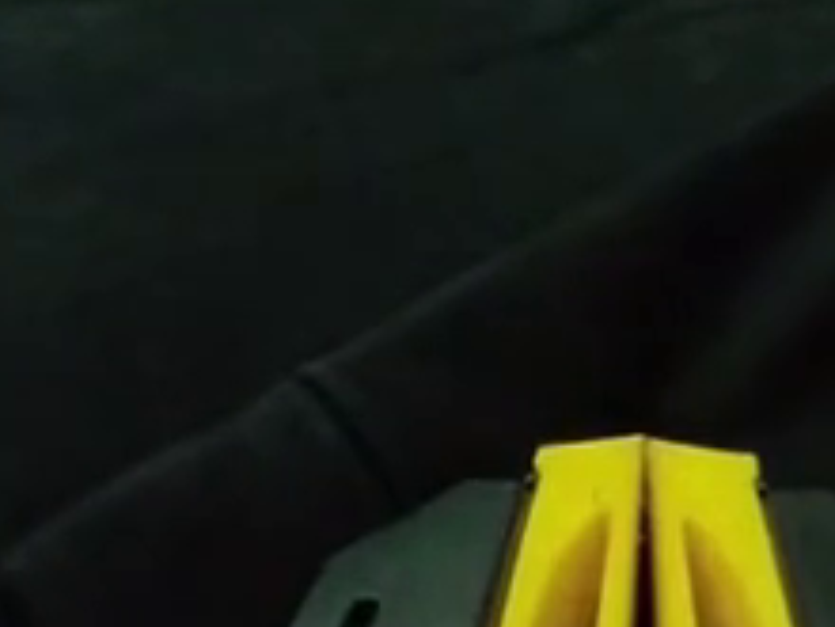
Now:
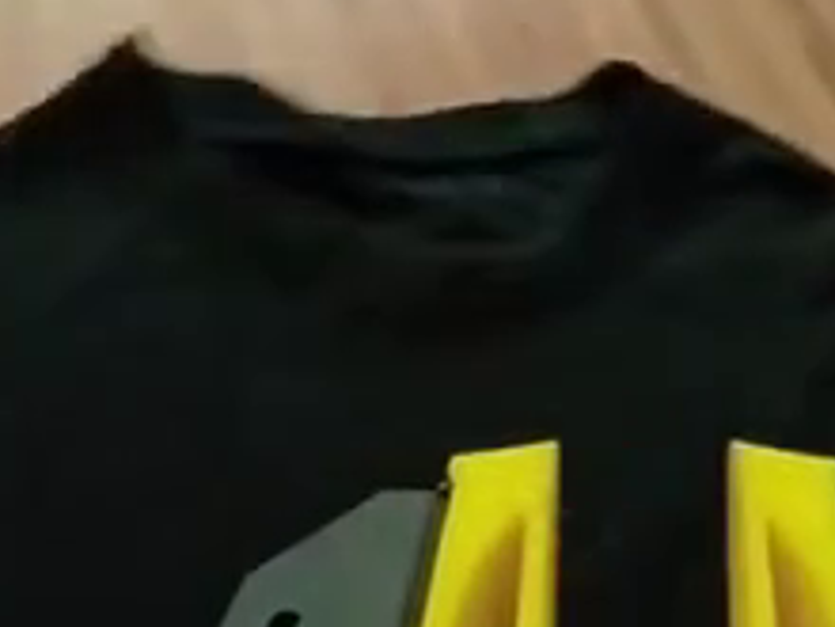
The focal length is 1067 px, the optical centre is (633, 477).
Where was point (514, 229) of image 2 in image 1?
out of view
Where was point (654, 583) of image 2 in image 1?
out of view
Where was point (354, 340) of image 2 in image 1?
out of view
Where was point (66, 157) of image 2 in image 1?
out of view
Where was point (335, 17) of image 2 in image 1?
out of view
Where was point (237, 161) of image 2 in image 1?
out of view
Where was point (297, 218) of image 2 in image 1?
out of view
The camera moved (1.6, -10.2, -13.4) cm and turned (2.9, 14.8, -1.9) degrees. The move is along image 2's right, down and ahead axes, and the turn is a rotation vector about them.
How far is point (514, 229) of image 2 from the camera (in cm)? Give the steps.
In image 1: out of view, so can't triangulate
Depth ≈ 53.8 cm
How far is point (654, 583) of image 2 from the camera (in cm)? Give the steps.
In image 1: out of view, so can't triangulate
Depth ≈ 46.7 cm
